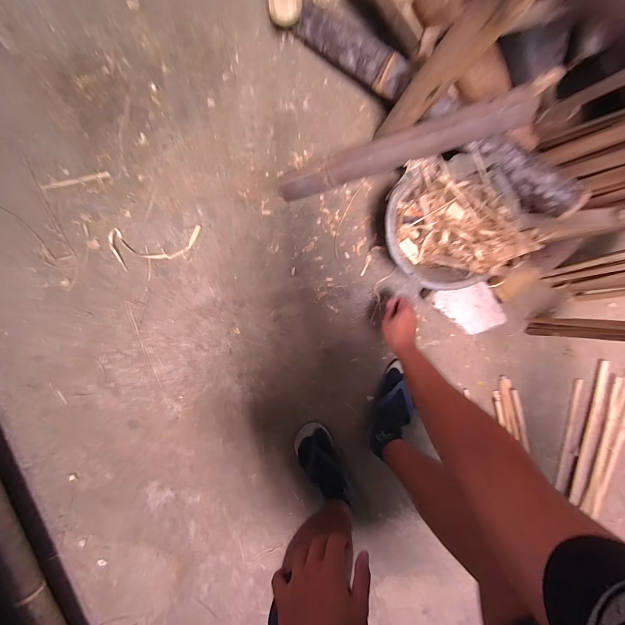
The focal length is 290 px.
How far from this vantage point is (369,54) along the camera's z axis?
0.57m

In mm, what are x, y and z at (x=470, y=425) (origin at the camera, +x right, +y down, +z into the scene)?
(215, 153, 397)

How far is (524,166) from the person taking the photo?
0.55m

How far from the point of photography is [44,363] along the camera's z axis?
0.81 metres

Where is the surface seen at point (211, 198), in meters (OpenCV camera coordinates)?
(-0.253, -0.287, 0.732)

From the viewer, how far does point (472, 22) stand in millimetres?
332

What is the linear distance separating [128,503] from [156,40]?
1237 mm

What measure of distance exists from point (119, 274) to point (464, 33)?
84.6 centimetres

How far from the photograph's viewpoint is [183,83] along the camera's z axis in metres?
0.69

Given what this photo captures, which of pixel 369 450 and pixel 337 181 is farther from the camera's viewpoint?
pixel 369 450

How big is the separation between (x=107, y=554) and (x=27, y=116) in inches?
48.55

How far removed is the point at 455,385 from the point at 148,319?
0.87 meters

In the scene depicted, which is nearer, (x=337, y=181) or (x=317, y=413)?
(x=337, y=181)

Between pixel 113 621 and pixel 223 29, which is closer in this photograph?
pixel 223 29

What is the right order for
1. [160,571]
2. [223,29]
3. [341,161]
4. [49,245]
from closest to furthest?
[341,161]
[223,29]
[49,245]
[160,571]

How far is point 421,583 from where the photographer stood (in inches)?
38.49

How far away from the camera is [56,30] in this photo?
0.67m

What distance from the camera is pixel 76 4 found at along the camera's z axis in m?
0.66

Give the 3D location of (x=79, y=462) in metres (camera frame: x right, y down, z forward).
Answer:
(-0.666, 0.429, 0.836)

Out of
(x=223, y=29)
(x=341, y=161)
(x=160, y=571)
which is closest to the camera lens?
(x=341, y=161)

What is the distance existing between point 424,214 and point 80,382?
99.7 centimetres

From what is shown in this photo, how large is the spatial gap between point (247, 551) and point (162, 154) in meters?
1.17

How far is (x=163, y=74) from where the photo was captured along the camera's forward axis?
68.9 cm
